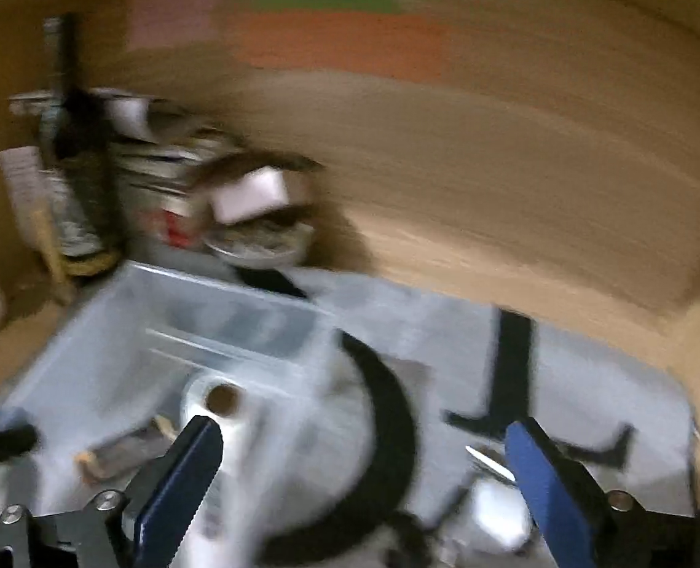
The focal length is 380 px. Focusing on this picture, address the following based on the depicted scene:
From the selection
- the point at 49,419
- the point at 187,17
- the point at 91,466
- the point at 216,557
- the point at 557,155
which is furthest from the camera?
the point at 187,17

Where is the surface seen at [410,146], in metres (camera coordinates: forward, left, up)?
(0.341, -0.056, 0.131)

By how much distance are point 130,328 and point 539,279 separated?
1.303 feet

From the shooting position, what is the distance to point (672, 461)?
0.689 ft

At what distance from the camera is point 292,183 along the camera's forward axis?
35.7cm

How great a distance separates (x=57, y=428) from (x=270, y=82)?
36.8 centimetres

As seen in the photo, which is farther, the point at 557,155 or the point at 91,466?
the point at 557,155

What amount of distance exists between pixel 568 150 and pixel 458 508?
30.6 centimetres

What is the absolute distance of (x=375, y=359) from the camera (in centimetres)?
30.0

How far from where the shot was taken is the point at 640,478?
20.6 centimetres

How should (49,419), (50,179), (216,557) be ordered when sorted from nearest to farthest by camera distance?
(216,557), (49,419), (50,179)

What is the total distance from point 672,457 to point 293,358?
0.34 m

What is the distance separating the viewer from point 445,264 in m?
0.39

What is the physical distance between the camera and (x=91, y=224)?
27.7 cm

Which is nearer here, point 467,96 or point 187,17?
point 467,96

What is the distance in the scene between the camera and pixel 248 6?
302 mm

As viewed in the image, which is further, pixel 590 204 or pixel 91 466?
pixel 590 204

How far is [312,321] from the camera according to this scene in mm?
285

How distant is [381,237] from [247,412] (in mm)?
247

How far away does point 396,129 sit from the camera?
33.6cm

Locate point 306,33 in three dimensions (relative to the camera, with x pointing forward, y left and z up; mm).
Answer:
(307, 43, 243)

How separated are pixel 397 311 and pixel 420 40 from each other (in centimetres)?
25.0

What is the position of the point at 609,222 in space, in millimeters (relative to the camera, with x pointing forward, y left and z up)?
(302, -250, 66)
